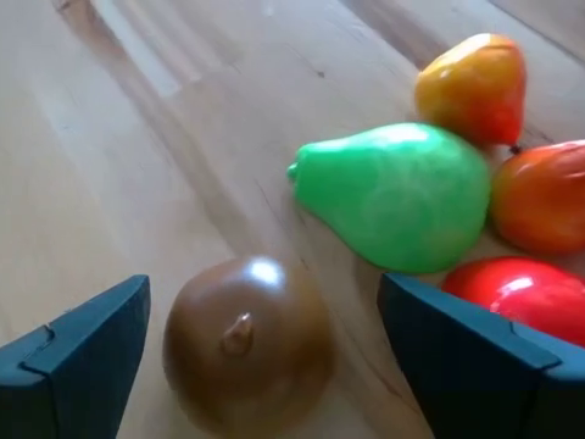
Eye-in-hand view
**I need the green pear at the brown round fruit at (x=245, y=340). Do I move it left or right in the picture?**
Left.

**For the brown round fruit at (x=245, y=340), the stationary target, which direction must the yellow-orange fruit at (x=472, y=88) be moved horizontally in the image?**
Left.

**From the yellow-orange fruit at (x=472, y=88), which vertical direction in the image leads to the green pear? Say up or down.**
Down.

